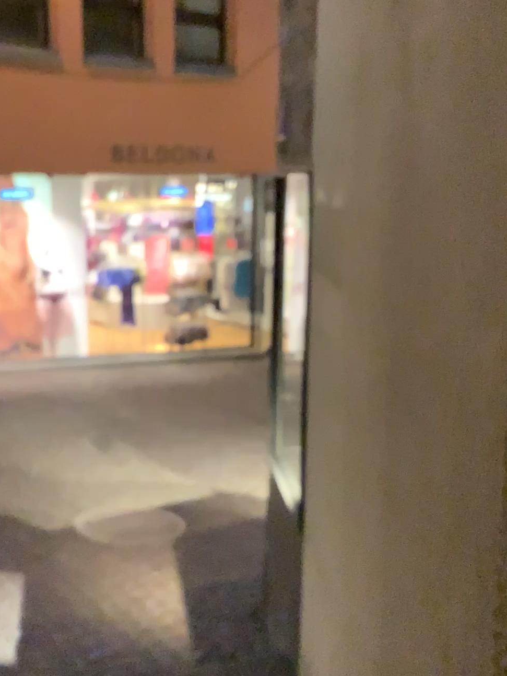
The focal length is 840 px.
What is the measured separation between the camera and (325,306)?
2.84 metres

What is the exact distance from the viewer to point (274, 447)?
414cm

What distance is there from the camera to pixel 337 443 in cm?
269

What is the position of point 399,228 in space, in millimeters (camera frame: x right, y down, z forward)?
(336, -253, 1966)

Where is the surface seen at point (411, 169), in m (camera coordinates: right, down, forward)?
(0.34, -0.37, 1.86)

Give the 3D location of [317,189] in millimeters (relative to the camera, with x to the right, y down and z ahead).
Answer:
(209, -489, 2780)

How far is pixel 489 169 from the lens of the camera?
140cm

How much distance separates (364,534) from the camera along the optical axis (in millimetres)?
2403

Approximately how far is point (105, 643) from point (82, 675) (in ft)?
1.09

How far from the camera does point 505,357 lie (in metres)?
1.36

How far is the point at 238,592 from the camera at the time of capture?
453 cm

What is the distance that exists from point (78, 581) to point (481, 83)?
3.81 metres

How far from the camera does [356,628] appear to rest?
8.23ft

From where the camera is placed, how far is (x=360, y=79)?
240 centimetres

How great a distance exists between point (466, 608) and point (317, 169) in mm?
1594
